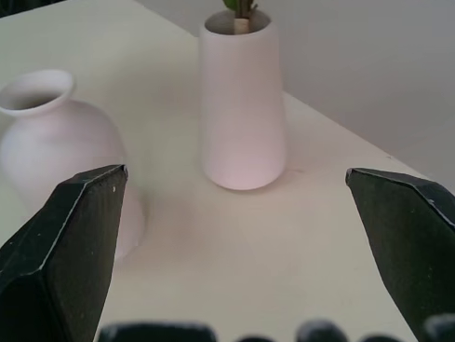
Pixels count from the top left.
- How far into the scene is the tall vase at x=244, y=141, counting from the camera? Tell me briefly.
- That's 28.4 cm.
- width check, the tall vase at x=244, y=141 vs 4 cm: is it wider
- yes
